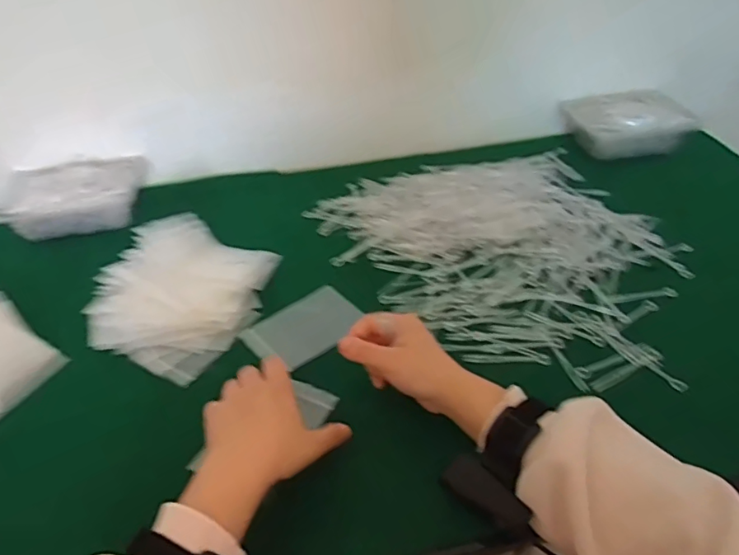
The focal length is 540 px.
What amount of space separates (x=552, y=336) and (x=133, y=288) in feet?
1.509

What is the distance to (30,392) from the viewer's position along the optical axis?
547 mm

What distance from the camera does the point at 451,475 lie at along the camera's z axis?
43.3cm

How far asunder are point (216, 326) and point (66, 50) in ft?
1.854

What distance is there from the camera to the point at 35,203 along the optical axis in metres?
0.694

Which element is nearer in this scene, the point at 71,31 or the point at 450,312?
the point at 450,312

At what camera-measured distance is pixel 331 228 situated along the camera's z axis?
28.80 inches

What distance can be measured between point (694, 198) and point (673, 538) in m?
0.650

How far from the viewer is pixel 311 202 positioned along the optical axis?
0.772 metres

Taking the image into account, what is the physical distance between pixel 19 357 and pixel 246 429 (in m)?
0.315

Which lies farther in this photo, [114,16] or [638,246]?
[114,16]

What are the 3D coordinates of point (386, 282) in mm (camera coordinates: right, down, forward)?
(21, 6, 634)

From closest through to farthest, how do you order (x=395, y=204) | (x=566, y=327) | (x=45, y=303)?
(x=566, y=327)
(x=45, y=303)
(x=395, y=204)

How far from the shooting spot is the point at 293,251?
69.5 cm

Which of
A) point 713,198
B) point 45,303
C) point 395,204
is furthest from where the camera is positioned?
point 713,198

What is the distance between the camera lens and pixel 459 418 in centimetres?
45.9

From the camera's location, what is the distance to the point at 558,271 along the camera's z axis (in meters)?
0.632

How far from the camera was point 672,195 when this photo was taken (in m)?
0.863

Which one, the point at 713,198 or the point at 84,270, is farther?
the point at 713,198

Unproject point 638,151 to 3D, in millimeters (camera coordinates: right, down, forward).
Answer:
(408, -191, 804)

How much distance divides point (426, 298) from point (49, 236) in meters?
0.507

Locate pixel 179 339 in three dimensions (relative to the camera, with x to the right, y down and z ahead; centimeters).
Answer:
(-20.1, 6.6, 58.0)

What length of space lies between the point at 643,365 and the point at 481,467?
22.0 cm
